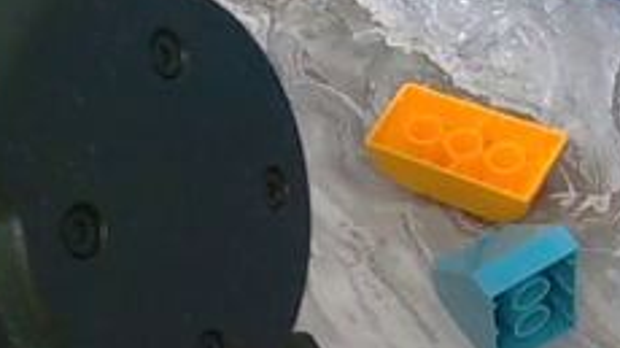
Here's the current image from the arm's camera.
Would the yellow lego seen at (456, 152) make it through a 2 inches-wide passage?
yes
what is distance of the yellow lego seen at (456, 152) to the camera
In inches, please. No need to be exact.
14 inches
